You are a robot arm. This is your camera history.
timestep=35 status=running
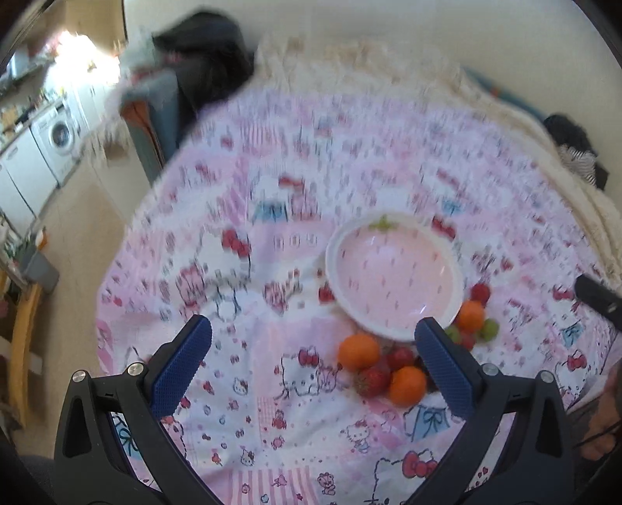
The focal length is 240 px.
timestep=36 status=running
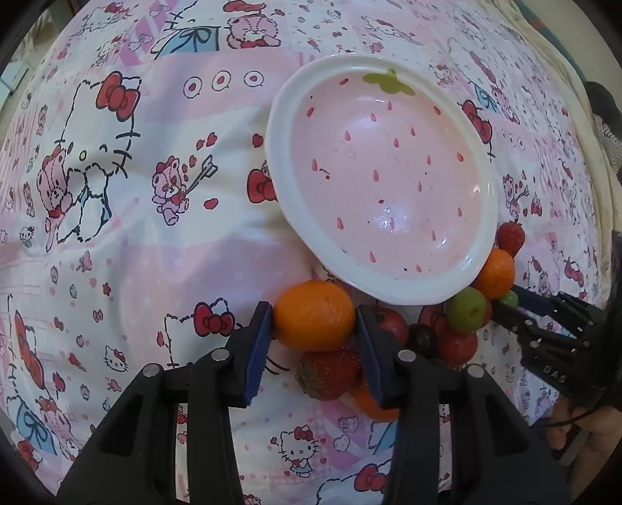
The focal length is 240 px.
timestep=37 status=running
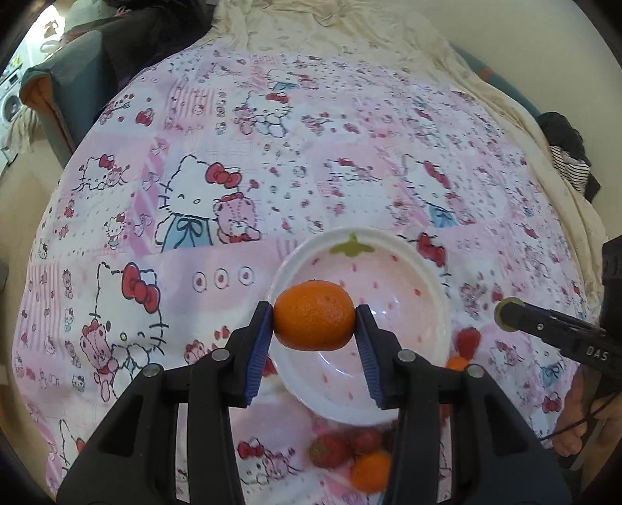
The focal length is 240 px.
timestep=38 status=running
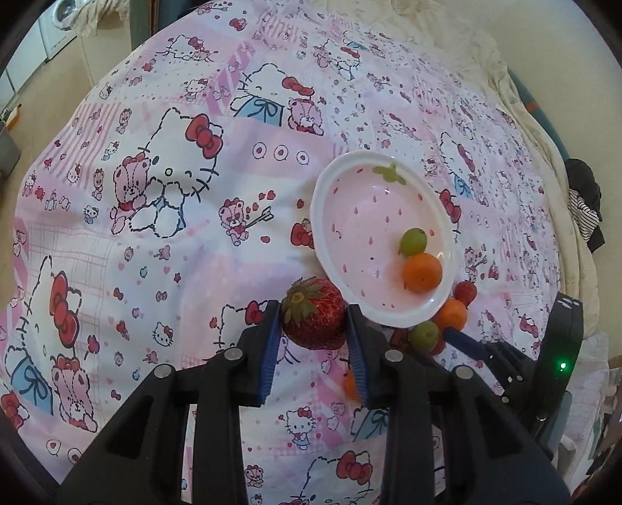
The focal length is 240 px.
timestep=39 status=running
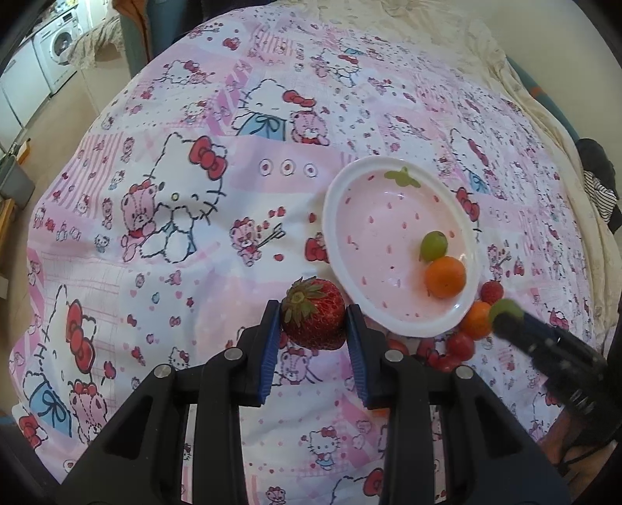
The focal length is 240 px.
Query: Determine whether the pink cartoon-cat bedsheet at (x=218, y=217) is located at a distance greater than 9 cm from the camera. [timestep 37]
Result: yes
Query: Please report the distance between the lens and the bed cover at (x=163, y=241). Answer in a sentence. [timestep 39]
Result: The bed cover at (x=163, y=241) sits about 17.8 cm away.
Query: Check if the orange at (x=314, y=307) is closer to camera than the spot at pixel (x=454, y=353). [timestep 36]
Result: yes
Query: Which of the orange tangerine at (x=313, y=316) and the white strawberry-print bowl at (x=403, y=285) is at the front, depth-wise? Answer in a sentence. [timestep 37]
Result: The orange tangerine sits closer.
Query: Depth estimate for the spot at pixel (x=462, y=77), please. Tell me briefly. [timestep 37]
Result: 69.8 cm, roughly.
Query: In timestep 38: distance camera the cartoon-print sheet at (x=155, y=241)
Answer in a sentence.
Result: It's roughly 15.4 cm from the lens.
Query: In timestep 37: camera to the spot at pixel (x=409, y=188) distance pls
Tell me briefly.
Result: Roughly 31.5 cm from the viewpoint.
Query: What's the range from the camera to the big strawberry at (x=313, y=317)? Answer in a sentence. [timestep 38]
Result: The depth is 10.4 cm.
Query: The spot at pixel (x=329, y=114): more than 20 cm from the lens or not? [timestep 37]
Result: yes
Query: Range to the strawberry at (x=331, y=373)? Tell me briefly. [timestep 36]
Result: 11.2 cm from the camera.
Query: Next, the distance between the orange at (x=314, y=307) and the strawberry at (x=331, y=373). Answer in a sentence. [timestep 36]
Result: They're about 4.0 cm apart.
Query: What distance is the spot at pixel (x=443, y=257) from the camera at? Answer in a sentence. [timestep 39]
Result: The spot at pixel (x=443, y=257) sits about 22.0 cm away.
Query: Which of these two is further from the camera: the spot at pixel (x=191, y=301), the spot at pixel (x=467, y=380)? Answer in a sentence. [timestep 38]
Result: That would be the spot at pixel (x=191, y=301).
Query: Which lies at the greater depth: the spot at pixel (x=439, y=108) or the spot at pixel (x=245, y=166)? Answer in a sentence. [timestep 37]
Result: The spot at pixel (x=439, y=108) is the farther one.
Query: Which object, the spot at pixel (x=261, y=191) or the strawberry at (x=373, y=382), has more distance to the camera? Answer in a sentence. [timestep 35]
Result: It would be the spot at pixel (x=261, y=191).
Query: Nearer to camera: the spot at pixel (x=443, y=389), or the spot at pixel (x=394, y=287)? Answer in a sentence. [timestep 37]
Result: The spot at pixel (x=443, y=389) is in front.
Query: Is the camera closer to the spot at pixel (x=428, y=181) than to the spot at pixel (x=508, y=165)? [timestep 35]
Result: yes
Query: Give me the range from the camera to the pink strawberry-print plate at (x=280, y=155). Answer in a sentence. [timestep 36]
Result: Its depth is about 12.5 cm.
